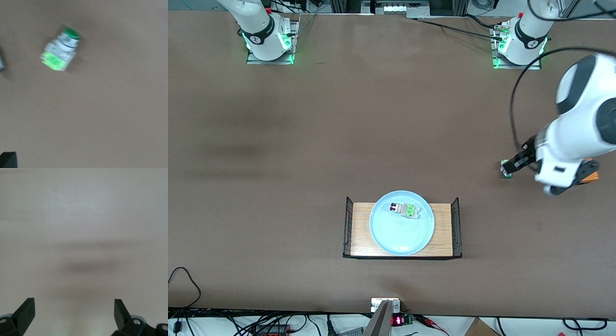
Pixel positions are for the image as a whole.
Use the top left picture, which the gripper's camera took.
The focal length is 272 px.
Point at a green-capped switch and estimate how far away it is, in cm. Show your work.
Position in the image: (60, 50)
Endpoints: (49, 67), (74, 30)
Size in pixels = √((74 - 49)² + (67 - 30)²) = 45 px
True size ≈ 7.0 cm
Distance from the camera = focal length × true size / size in pixels = 272 × 7.0 / 45 = 42.3 cm
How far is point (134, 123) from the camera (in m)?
0.468
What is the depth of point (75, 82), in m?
0.456
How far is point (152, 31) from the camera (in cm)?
41.9
